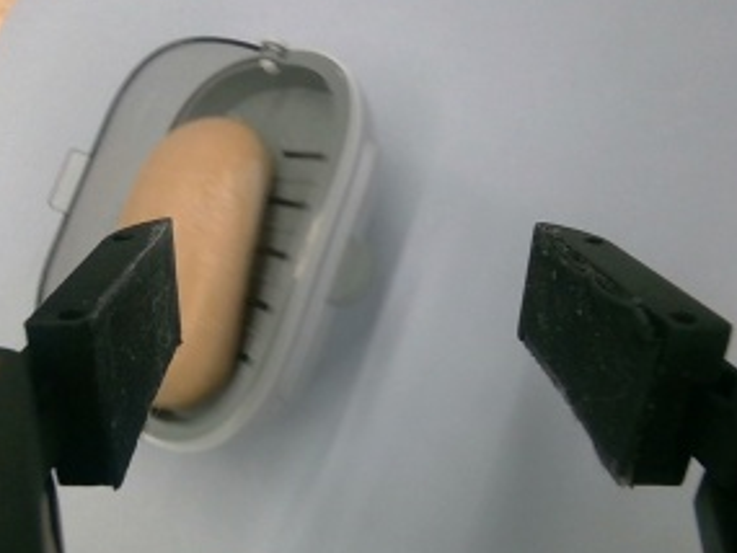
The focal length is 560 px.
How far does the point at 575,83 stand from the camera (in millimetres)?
216

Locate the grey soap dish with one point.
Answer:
(337, 197)

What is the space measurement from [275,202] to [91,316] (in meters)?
0.115

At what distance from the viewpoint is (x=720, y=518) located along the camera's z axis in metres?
0.069

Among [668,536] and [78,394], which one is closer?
[78,394]

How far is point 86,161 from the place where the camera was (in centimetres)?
22.7

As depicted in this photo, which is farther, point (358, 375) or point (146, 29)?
point (146, 29)

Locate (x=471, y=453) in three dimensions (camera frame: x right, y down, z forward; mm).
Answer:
(35, 61, 197)

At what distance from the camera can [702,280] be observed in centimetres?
20.1

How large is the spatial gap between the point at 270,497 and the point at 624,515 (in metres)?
0.119

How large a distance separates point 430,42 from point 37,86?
0.566 feet

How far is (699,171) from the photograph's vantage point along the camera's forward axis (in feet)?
0.681

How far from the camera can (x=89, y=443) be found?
7.2cm

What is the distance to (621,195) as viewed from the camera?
20.8 cm

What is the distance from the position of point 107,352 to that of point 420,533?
154mm

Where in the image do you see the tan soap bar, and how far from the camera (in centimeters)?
(200, 241), 16.5 centimeters

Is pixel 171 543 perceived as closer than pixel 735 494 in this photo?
No

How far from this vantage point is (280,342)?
0.165 m

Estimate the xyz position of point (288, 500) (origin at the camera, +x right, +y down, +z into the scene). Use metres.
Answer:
(-0.029, 0.080, 0.199)
